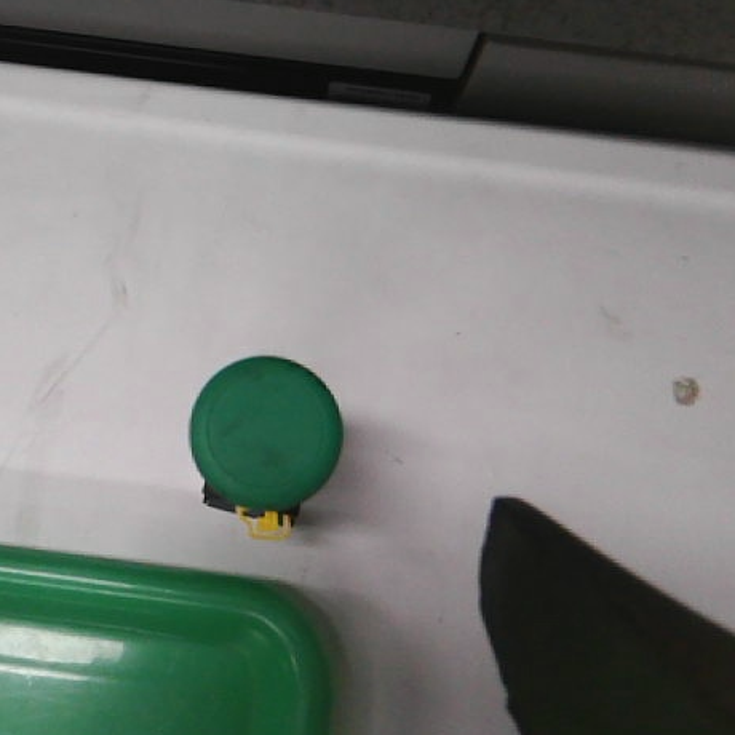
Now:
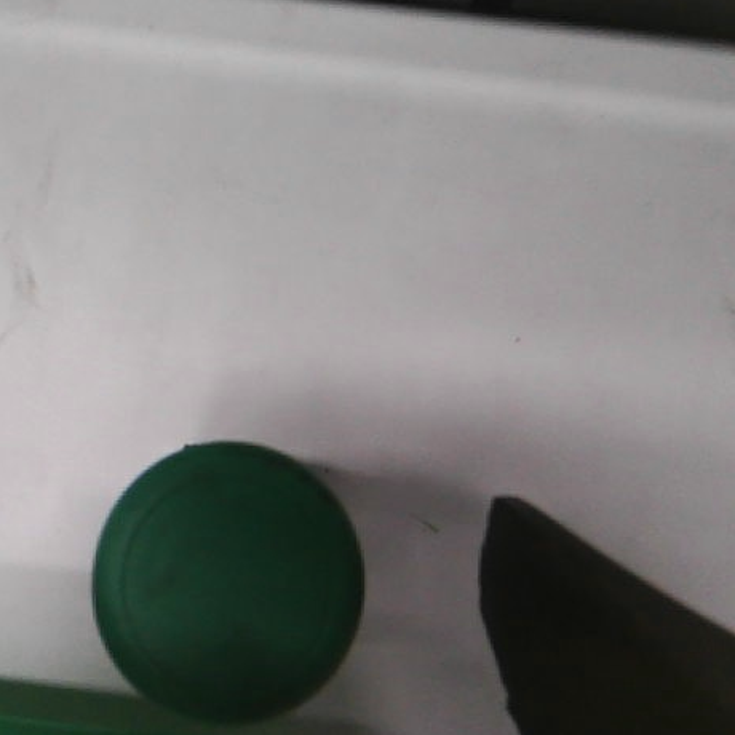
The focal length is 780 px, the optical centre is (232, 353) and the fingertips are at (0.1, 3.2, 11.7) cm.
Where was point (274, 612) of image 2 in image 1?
[291, 444]
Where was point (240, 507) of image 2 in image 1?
[273, 388]
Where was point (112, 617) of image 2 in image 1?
[203, 449]
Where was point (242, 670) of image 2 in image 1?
[273, 474]
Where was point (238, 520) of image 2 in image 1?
[272, 395]
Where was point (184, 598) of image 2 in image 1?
[242, 437]
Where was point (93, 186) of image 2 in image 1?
[168, 227]
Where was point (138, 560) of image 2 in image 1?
[216, 416]
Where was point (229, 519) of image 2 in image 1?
[266, 395]
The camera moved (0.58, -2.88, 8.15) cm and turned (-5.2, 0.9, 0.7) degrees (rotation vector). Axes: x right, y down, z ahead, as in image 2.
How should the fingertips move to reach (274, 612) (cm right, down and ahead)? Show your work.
In image 1: (291, 444)
Lens distortion: small
Corrected for the turn = (291, 444) rotated by (5.2, -0.9, -0.7) degrees = (279, 372)
Parallax in y = 372 − 612 = -240 px
Pixels from centre = 372 − 353 = 19 px
Depth = (focal length × move down − pixels from centre × move ahead) ÷ parallax = (780 × (-2.88) − 19 × 8.15) ÷ (-240) = (-2246.4 − 154.85) ÷ (-240) = -2401.25 ÷ (-240) = 10.0 cm
Right of the camera = (x − centre x) × depth ÷ focal length = (274 − 232) × 10.0 ÷ 780 = 0.5 cm
Down from the camera = (y − centre y) × depth ÷ focal length = (612 − 353) × 10.0 ÷ 780 = 3.3 cm
From the fingertips = (right, down, depth) − fingertips = (0.5, 3.3, 10.0) − (0.1, 3.2, 11.7) = (0.4, 0.1, -1.7) cm
Would the fingertips close on that exact spot? yes
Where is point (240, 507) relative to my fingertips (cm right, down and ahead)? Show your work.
In image 1: (273, 388)
Lens distortion: small
Corrected for the turn = (273, 388) rotated by (5.2, -0.9, -0.7) degrees = (261, 317)
Parallax in y = 317 − 507 = -190 px
Pixels from centre = 317 − 353 = -36 px
Depth = (focal length × move down − pixels from centre × move ahead) ÷ parallax = (780 × (-2.88) − (-36) × 8.15) ÷ (-190) = (-2246.4 − (-293.4)) ÷ (-190) = -1953 ÷ (-190) = 10.3 cm
Right of the camera = (x − centre x) × depth ÷ focal length = (240 − 232) × 10.3 ÷ 780 = 0.1 cm
Down from the camera = (y − centre y) × depth ÷ focal length = (507 − 353) × 10.3 ÷ 780 = 2.0 cm
From the fingertips = (right, down, depth) − fingertips = (0.1, 2.0, 10.3) − (0.1, 3.2, 11.7) = (0.0, -1.2, -1.4) cm
Would the fingertips close on that exact spot? maybe
